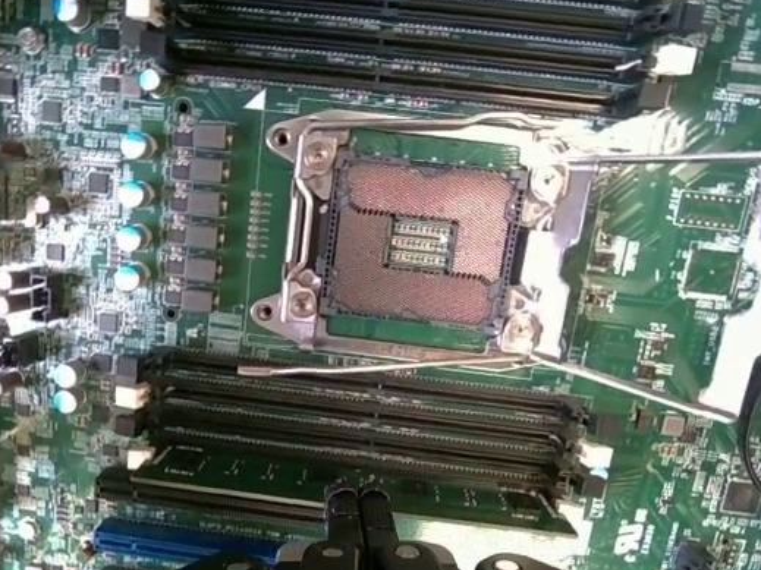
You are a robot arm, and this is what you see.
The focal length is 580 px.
Input: Hey, how wide's the square processor socket, in centimeters? Just the number.
Output: 6
Input: The motherboard is how far from the camera, in centimeters? Just the number.
Output: 19
